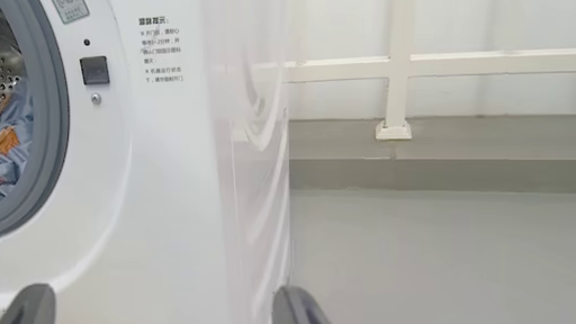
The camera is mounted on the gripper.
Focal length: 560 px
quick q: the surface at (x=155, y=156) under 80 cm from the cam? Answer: Yes
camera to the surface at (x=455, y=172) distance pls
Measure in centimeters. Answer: 129.5 cm
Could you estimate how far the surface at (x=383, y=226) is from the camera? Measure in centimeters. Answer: 117.1 cm
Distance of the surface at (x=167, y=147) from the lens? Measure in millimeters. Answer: 440 mm
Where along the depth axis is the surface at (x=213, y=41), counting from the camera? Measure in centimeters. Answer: 42.3 cm
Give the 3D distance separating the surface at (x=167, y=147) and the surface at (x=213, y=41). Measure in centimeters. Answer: 8.7 cm
